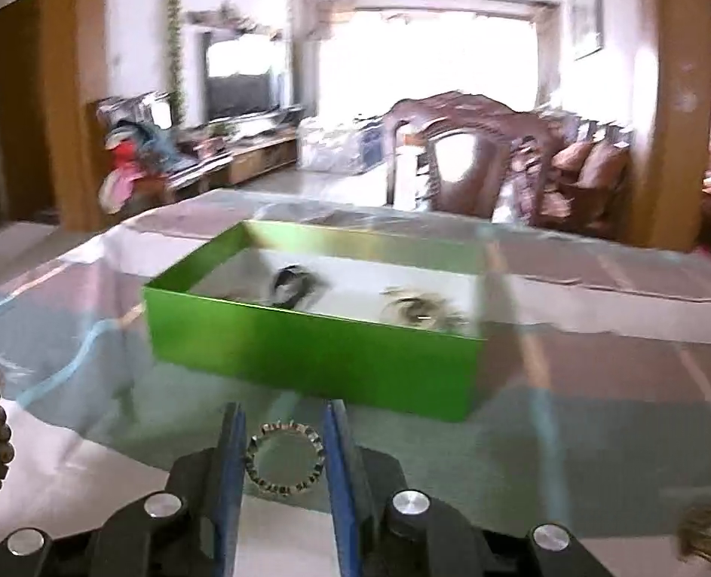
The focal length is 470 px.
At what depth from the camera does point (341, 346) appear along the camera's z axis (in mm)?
334

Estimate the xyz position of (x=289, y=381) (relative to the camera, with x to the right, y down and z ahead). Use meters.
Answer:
(-0.052, 0.074, 0.362)

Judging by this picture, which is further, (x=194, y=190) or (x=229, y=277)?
(x=194, y=190)

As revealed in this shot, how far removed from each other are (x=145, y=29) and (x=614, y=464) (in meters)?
4.19

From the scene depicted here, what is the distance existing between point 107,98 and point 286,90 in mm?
3110

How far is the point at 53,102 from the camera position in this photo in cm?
268.2

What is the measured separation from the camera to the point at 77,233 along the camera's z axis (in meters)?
3.05

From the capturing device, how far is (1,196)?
3.30 m

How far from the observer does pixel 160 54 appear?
3461mm

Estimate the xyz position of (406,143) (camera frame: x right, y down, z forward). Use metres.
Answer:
(0.135, -0.367, 1.140)

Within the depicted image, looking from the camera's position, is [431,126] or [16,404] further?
[431,126]

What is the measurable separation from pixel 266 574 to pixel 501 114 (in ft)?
3.60

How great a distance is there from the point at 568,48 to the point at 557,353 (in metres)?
5.37

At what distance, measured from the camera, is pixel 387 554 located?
0.07 metres

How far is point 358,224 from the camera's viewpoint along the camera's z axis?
0.78m

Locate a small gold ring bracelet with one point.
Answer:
(284, 459)

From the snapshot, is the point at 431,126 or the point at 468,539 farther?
the point at 431,126

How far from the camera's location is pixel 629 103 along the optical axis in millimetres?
2458
